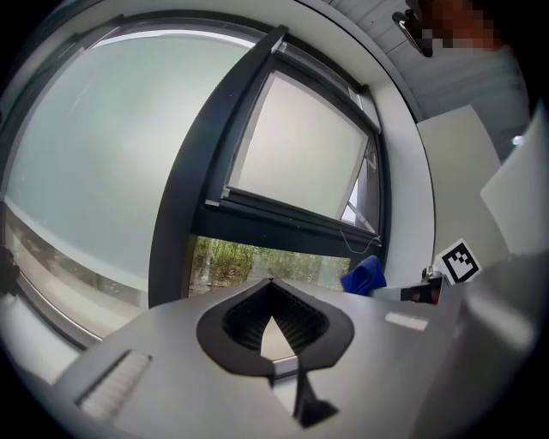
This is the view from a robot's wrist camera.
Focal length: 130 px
Operator: Tell me the distance from the viewpoint to the point at (264, 168). Tell me briefly.
Robot: Approximately 0.596 m.
Operator: What's the z-distance of the point at (316, 137) from the camera? Tell me briefly.
Robot: The point at (316, 137) sits about 0.645 m away.
Operator: I'm trying to figure out if the point at (202, 120) or the point at (344, 184) is closer to the camera. Which? Tell me briefly.
Robot: The point at (202, 120) is closer to the camera.
Operator: how far away is the point at (241, 124) from the camera in this shot
Tell me briefly.
Robot: Its depth is about 0.313 m.
Operator: How far away does the point at (301, 105) sit from the point where this was shot? Tell me briefly.
Robot: 0.576 m, roughly.
